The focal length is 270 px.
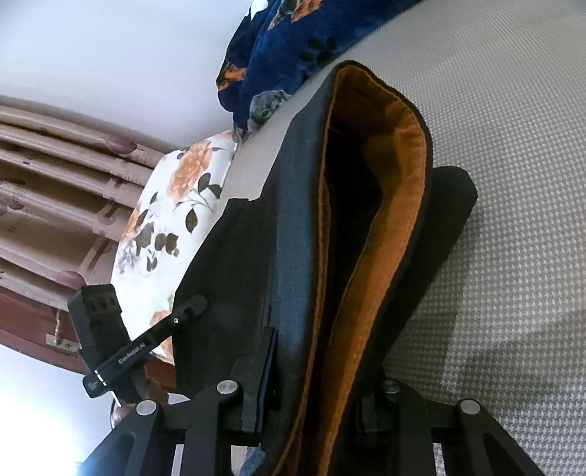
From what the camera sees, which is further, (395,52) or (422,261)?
(395,52)

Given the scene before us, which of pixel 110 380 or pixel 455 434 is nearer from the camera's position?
pixel 455 434

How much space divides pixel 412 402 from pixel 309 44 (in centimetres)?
41.5

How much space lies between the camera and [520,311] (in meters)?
0.08

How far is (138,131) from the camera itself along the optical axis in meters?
0.89

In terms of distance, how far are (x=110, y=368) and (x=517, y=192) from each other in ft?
1.07

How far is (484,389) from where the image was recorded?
78 millimetres

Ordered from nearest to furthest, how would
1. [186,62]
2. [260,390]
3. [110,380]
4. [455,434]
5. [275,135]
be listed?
[455,434]
[260,390]
[110,380]
[275,135]
[186,62]

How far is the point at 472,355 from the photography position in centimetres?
9.0

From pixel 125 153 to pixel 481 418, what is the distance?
1141mm

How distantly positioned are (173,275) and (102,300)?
1.096 feet

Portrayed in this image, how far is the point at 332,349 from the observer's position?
86mm

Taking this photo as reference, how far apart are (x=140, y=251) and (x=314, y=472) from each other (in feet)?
2.33

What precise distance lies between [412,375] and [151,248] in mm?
668

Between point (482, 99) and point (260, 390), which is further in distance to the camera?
point (482, 99)

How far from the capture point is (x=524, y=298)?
7.8cm

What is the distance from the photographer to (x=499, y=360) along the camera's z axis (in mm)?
78

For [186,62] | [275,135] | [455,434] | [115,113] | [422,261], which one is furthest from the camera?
[115,113]

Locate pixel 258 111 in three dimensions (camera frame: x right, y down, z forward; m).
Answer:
(-0.067, -0.242, 0.477)

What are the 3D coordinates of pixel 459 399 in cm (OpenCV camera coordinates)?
(7.2, 6.8, 8.5)

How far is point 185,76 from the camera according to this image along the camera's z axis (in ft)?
2.01

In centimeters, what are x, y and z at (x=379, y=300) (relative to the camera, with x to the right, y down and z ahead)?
(2.7, 1.9, 8.0)

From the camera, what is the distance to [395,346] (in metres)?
0.13
